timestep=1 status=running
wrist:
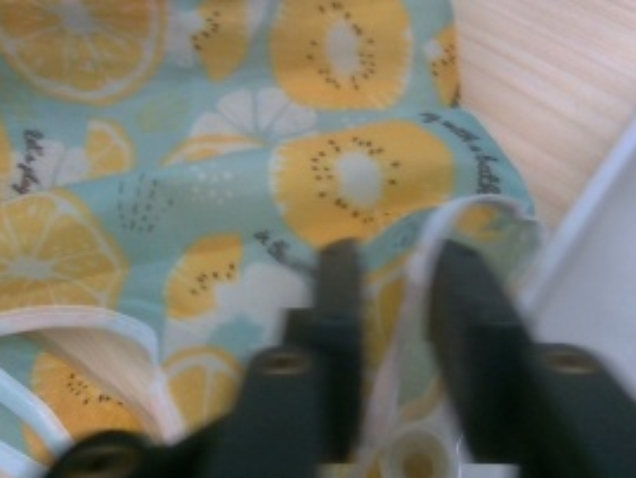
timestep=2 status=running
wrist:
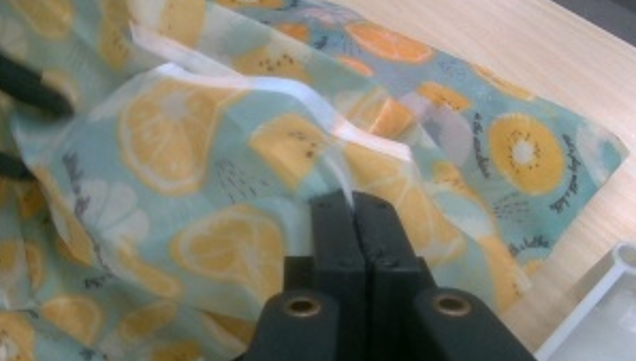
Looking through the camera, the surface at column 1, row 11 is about 20.4 centimeters away.
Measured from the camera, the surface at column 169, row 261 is 13.8 centimeters away.
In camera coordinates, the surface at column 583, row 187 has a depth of 26.2 centimeters.
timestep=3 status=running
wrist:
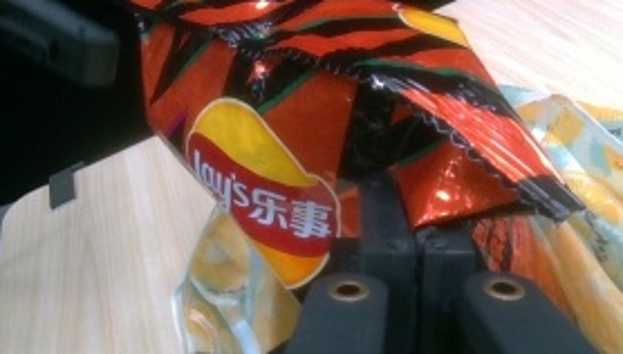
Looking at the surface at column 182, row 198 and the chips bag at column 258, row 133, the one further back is the surface at column 182, row 198.
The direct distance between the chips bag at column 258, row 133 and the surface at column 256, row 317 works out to 15.3 centimeters.
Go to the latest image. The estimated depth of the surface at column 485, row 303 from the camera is 6.6 centimeters.
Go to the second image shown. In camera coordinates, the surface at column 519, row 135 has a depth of 27.1 centimeters.
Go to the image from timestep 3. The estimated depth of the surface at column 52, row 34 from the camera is 18.1 centimeters.
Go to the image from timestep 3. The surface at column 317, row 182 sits 11.8 centimeters from the camera.
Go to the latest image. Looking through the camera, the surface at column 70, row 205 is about 40.3 centimeters away.
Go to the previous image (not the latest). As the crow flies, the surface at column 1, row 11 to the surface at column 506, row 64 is 31.5 centimeters.
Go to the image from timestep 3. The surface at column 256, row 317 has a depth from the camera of 25.2 centimeters.
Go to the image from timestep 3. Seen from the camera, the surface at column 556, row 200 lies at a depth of 8.1 centimeters.
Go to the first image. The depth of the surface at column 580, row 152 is 17.6 centimeters.
